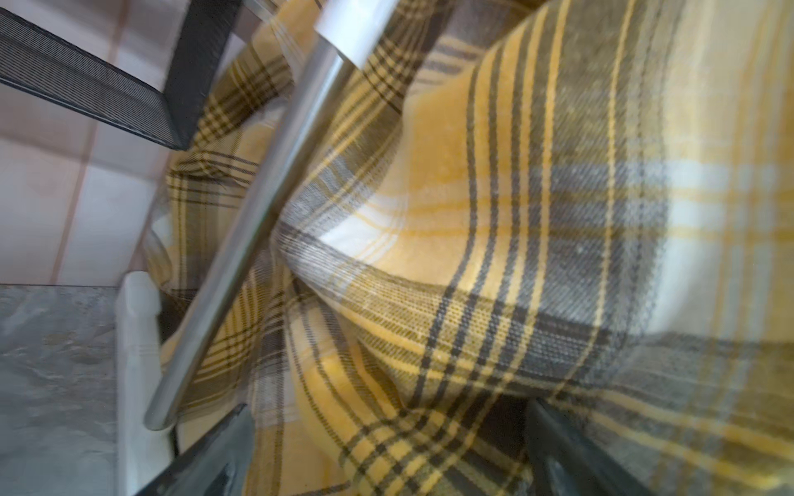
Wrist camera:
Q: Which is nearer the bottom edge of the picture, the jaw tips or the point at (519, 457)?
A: The point at (519, 457) is closer to the bottom edge than the jaw tips.
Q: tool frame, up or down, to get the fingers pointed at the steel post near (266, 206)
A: You'd move up.
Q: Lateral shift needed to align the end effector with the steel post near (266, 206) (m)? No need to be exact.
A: 0.07 m left, more or less.
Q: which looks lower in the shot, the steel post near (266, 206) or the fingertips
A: In the shot, the fingertips appear lower than the steel post near (266, 206).
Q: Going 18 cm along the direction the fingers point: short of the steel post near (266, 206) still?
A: no
